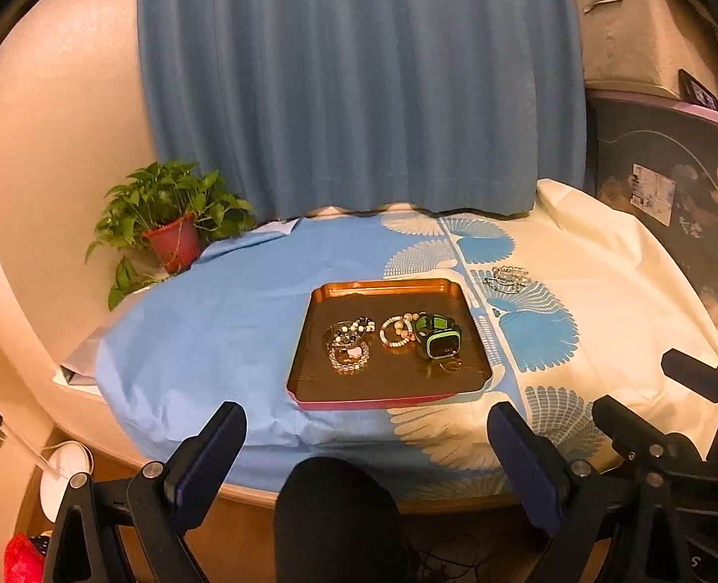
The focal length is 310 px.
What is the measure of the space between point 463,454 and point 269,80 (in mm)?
882

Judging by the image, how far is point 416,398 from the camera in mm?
322

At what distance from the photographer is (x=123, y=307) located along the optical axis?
0.58 metres

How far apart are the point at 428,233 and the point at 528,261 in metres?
0.26

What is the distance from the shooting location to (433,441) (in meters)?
0.30

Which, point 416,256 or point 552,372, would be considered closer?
point 552,372

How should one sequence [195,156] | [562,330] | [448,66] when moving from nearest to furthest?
[562,330] < [448,66] < [195,156]

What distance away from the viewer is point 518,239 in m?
0.68

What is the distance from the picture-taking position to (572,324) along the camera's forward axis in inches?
15.84

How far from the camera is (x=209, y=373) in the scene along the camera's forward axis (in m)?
0.40

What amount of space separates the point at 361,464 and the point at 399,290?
0.991 feet

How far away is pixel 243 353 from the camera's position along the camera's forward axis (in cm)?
43.4

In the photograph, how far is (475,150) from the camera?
70.7cm

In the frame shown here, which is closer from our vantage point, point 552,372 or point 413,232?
point 552,372

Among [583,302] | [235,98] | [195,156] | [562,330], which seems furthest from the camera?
[195,156]

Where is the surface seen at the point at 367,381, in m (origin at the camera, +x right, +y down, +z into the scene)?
(0.010, 0.113, 0.371)

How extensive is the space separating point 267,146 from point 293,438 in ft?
2.42

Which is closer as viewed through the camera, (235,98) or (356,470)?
(356,470)

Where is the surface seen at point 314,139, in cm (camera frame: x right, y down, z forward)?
(-12.7, -43.2, 78.1)

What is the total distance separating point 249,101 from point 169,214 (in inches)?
14.66

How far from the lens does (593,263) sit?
1.824 ft

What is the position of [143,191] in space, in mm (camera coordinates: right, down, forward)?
(-505, -248, 561)

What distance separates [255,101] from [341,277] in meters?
0.57
